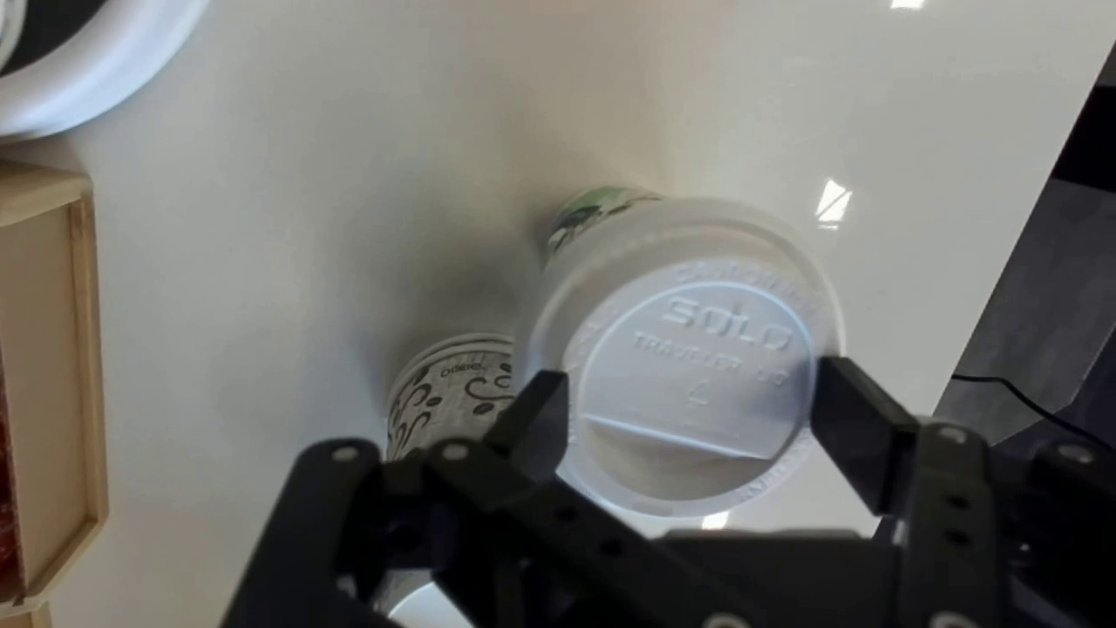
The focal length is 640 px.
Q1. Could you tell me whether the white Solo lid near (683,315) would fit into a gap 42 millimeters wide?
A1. no

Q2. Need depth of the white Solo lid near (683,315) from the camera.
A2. Around 152 millimeters.

